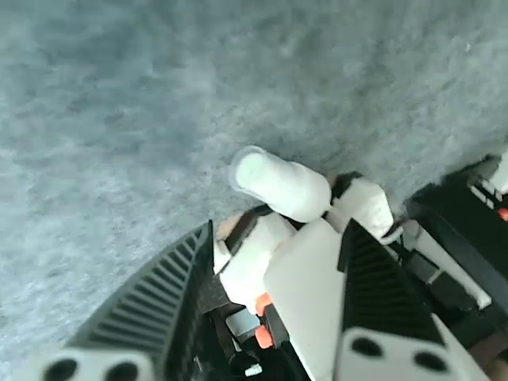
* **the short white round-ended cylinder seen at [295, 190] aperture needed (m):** 0.022
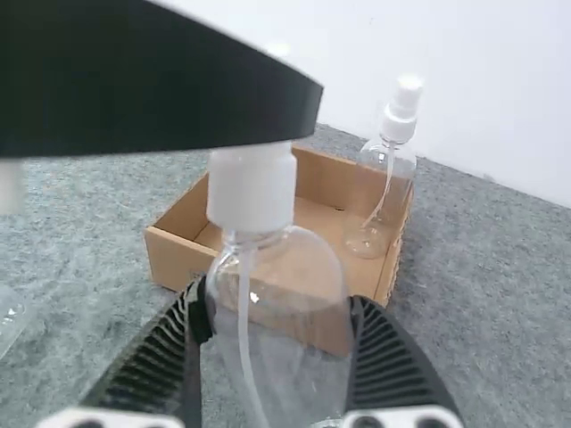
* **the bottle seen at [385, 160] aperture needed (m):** 0.043
